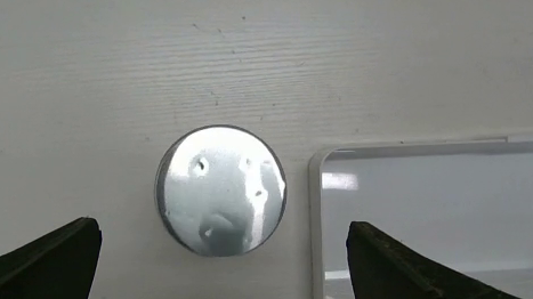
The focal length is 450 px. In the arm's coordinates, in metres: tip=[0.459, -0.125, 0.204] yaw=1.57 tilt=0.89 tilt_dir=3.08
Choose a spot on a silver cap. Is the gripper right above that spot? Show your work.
Silver cap: at (220, 180)
Going straight down, the gripper lands at: (217, 220)
Gap right in the image ≈ 0.001 m
Gap up in the image ≈ 0.016 m
Image right, in the arm's axes = (cos(yaw), sin(yaw)) = (cos(1.57), sin(1.57)) = (0.001, 1.000)
Image up, in the arm's axes = (-sin(yaw), cos(yaw)) = (-1.000, 0.001)
Move = gap right · image right + gap up · image up = 0.001 · (0.001, 1.000) + 0.016 · (-1.000, 0.001) = (-0.016, 0.001) m
Target = tip + move = (0.459, -0.125) + (-0.016, 0.001) = (0.443, -0.124) m
Distance to move = √((-0.016)² + 0.001²) = 0.016 m
Lined up (within 0.02 m)? 0.016 < 0.02, so yes
